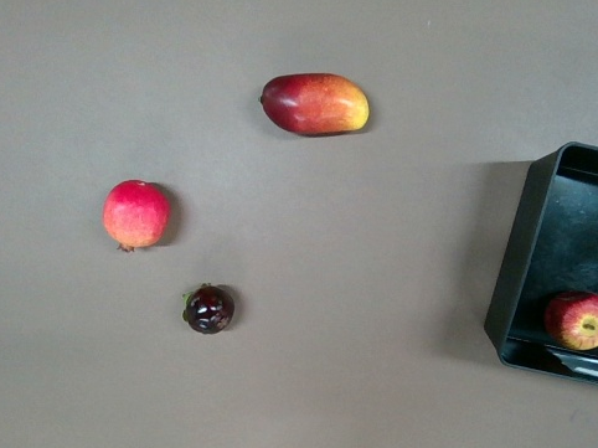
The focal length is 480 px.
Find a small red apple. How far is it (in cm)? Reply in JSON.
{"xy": [577, 318], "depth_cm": 55.0}
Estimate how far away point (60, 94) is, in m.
0.59
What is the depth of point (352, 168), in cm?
59.2
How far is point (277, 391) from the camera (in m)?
0.66
